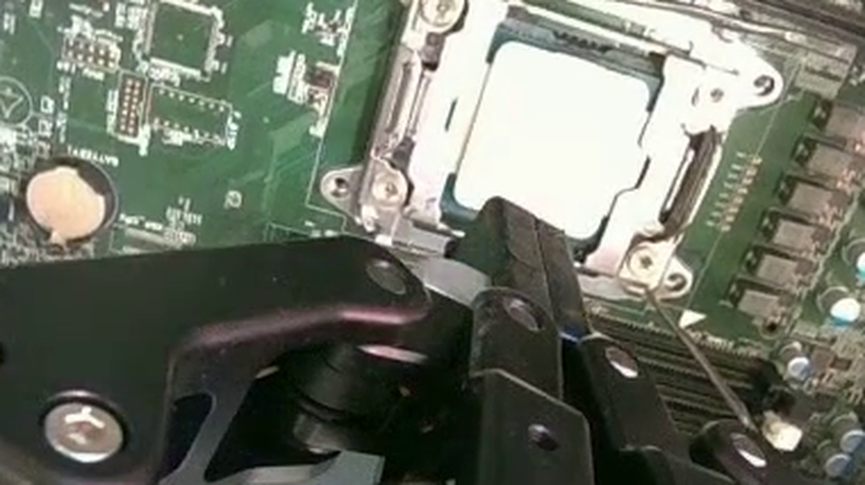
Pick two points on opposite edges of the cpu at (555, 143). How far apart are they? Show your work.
Physical span ≈ 4.4 cm
Edges: (476, 117), (641, 172)
Apparent span = √((641 - 476)² + (172 - 117)²) = 174 px
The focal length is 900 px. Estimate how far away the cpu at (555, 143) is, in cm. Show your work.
Distance = focal length × physical span / apparent span = 900 × 4.4 / 174 = 22.8 cm
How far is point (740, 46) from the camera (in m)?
0.220
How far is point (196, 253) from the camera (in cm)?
9.7
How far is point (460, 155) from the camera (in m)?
0.227
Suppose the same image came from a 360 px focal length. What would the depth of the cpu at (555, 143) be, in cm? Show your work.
Distance = focal length × physical span / apparent span = 360 × 4.4 / 174 = 9.1 cm
